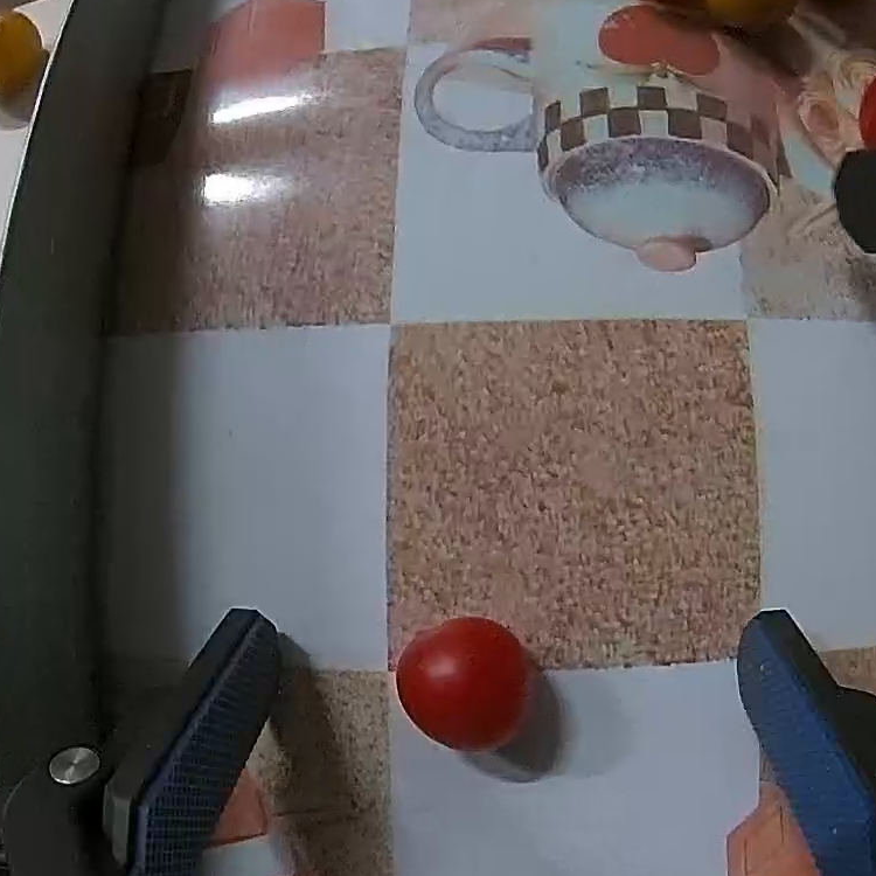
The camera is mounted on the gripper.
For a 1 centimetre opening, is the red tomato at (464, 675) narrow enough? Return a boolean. false
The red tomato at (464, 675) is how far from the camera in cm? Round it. 10
